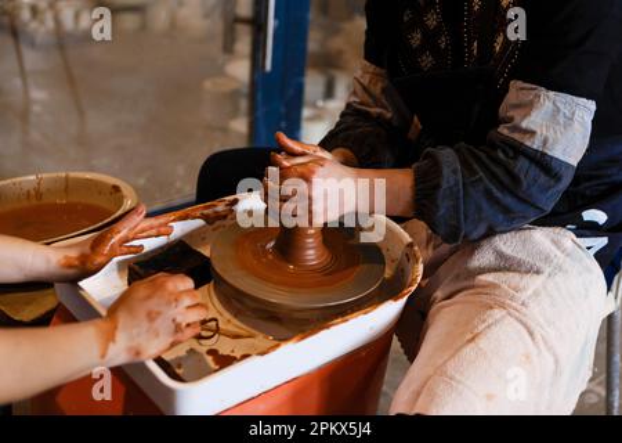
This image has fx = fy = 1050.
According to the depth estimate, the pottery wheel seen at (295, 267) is 1.78 meters from the camera.
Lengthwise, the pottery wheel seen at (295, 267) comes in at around 0.29 meters.
